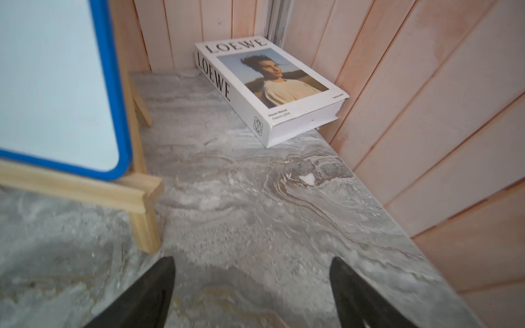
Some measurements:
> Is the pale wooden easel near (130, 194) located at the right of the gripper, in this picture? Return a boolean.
False
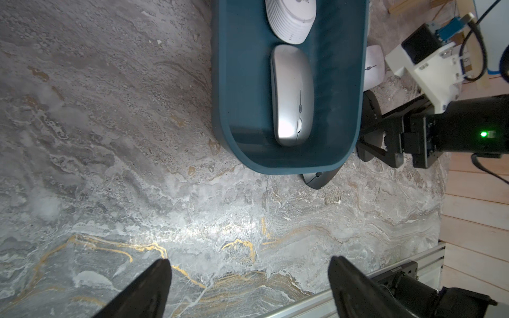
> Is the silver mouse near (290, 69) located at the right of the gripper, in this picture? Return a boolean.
True
